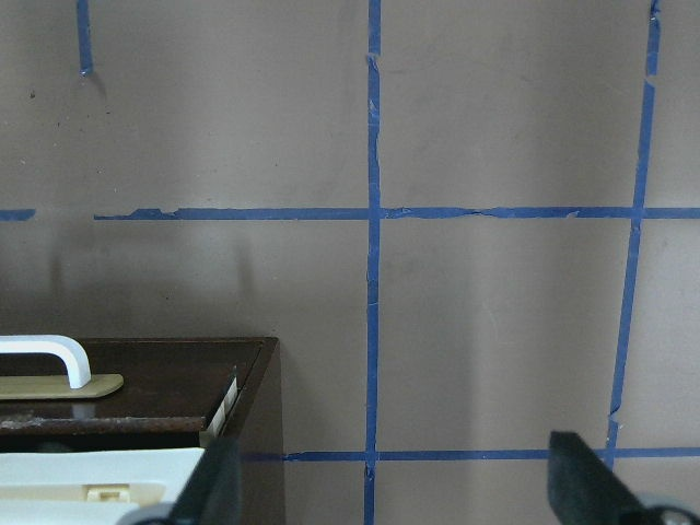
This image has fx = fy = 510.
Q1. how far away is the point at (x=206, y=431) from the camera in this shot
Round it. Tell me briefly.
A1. Along the camera's viewing axis, the point at (x=206, y=431) is 0.30 metres out.

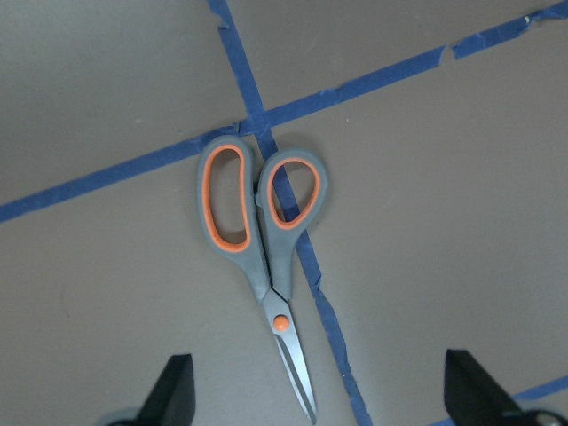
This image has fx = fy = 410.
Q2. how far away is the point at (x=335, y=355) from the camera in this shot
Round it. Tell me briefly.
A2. Along the camera's viewing axis, the point at (x=335, y=355) is 0.27 metres out.

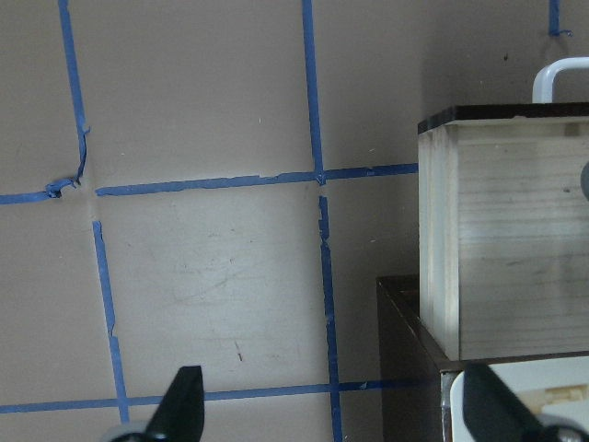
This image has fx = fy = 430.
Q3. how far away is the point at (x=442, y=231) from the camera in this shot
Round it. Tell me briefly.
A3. Along the camera's viewing axis, the point at (x=442, y=231) is 0.30 metres out.

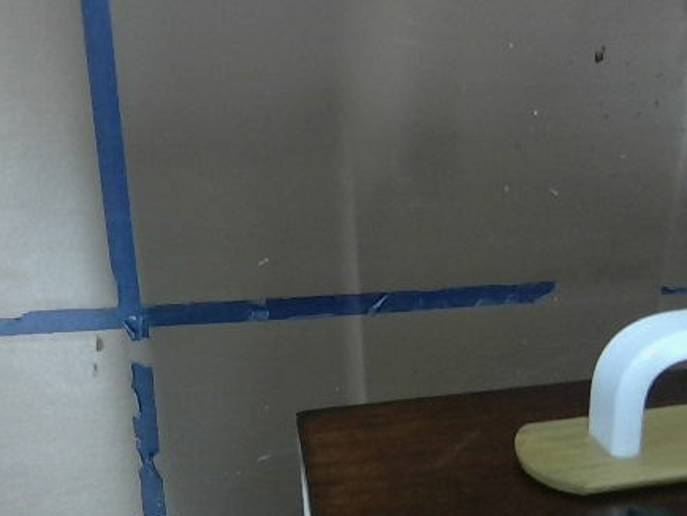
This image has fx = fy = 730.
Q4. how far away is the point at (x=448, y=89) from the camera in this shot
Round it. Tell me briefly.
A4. Along the camera's viewing axis, the point at (x=448, y=89) is 0.30 metres out.

